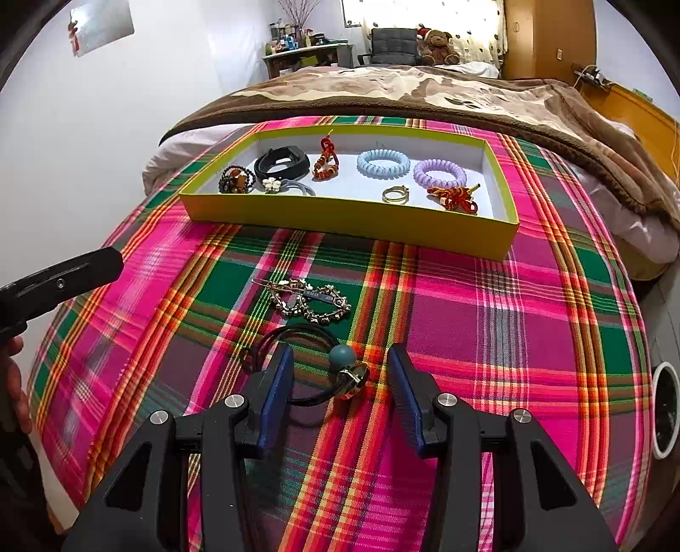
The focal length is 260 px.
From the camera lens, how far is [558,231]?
0.16m

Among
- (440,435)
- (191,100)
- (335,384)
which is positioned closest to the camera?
(440,435)

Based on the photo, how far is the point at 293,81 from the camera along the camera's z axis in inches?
34.14

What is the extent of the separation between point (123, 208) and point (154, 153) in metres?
0.72

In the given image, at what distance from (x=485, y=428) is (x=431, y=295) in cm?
8.9

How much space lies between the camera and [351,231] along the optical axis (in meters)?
0.18

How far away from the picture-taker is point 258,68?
1640mm

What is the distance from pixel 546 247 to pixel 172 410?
27.8cm

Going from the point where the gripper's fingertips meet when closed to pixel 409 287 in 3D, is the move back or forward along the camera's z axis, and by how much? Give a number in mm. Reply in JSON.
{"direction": "forward", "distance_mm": 20}

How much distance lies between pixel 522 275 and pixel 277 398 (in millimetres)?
162

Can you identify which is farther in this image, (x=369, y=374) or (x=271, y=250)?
(x=271, y=250)

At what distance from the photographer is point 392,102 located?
0.44 meters

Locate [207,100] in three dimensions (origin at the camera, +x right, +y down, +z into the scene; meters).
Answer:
(-0.911, -1.289, 1.313)

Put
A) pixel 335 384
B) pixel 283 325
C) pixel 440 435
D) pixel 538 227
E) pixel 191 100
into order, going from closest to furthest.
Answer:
pixel 440 435 → pixel 335 384 → pixel 283 325 → pixel 538 227 → pixel 191 100

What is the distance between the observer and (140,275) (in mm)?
187

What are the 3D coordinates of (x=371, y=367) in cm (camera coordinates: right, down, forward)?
(1.6, 4.0, 12.4)

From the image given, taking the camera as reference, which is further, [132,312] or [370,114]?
[370,114]

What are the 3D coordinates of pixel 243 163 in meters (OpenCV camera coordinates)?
(-0.114, -0.148, 0.278)

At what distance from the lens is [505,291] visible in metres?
0.14

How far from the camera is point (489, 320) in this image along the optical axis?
12.9 centimetres

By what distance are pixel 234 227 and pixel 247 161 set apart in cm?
13.3

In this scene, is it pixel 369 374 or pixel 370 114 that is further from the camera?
pixel 370 114

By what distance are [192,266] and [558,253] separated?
0.29 metres

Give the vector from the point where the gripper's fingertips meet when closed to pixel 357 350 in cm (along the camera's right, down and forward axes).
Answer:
(0.9, -0.3, 0.0)

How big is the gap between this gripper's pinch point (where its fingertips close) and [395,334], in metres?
0.03

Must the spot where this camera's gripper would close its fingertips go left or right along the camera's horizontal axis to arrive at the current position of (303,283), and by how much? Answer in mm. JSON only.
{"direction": "left", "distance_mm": 22}

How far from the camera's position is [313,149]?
278 millimetres
